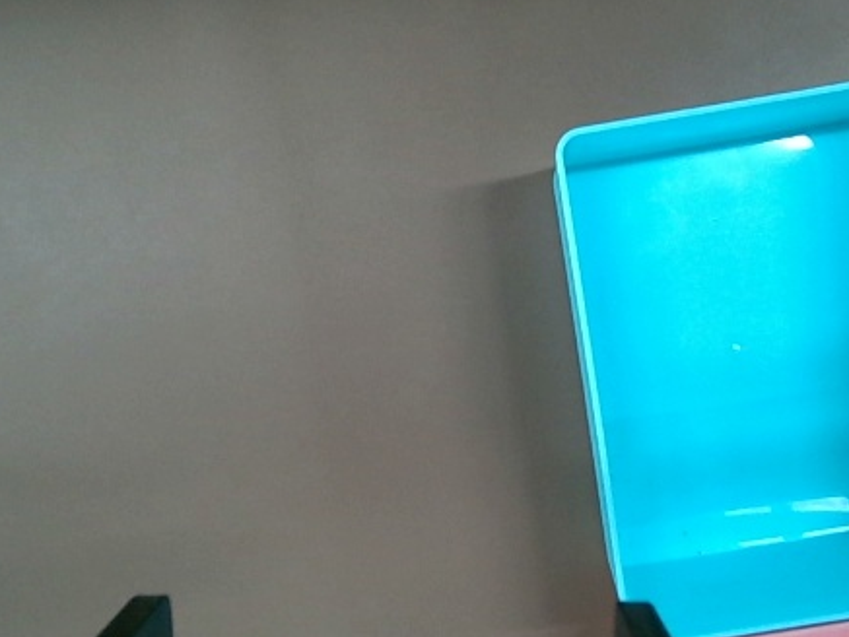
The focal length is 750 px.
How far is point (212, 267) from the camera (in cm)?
54.6
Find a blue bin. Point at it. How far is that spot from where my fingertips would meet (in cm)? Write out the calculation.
Where the fingertips would meet: pixel (400, 618), depth ≈ 16.4 cm
Blue bin: pixel (780, 253), depth ≈ 54.3 cm
Ahead = object depth − fingertip depth = 54.3 − 16.4 = 37.9 cm
Right of the fingertips ≈ 25.0 cm
Down from the fingertips ≈ -12.6 cm
Distance = √(ahead² + right² + down²) = √(37.9² + 25.0² + (-12.6)²) = 47.1 cm
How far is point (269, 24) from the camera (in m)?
0.53
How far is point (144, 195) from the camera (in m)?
0.54
